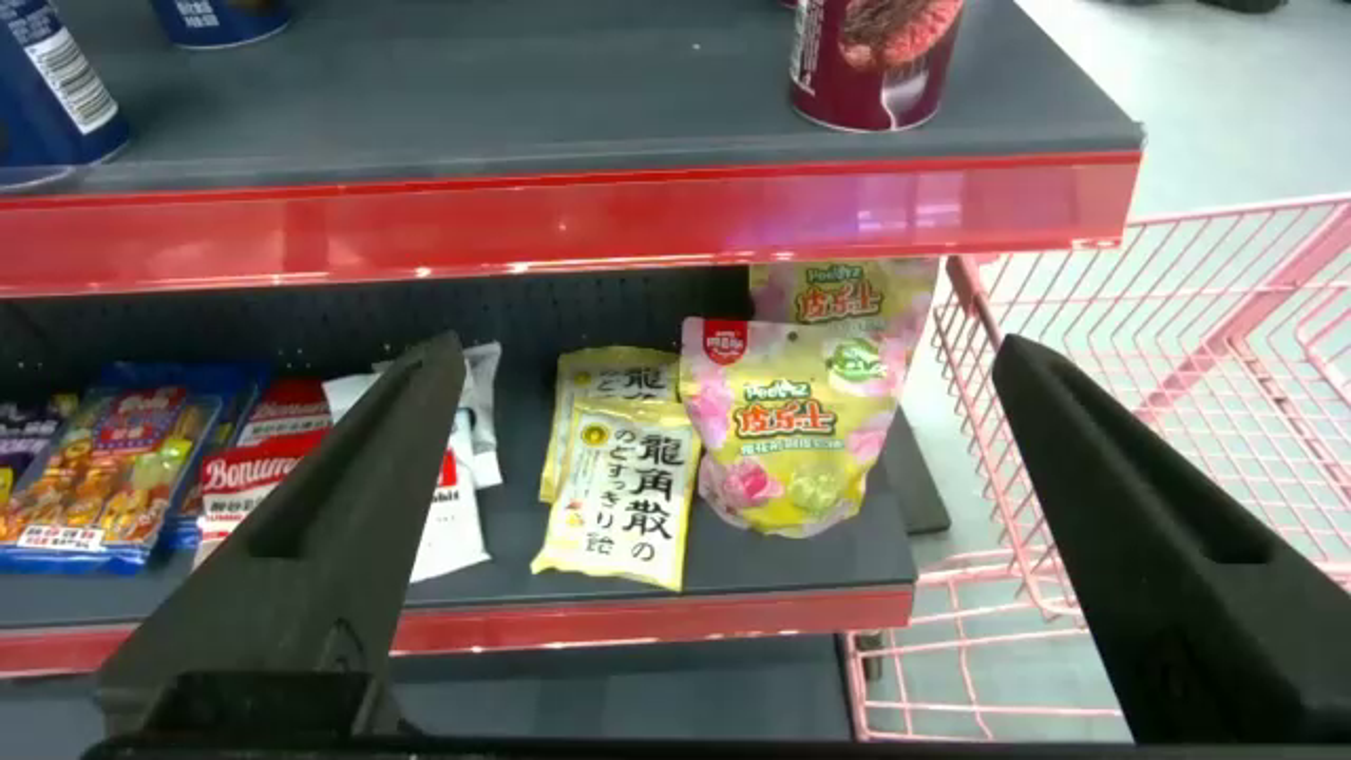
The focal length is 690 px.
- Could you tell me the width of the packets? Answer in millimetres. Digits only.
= 120
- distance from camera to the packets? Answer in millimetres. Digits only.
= 641
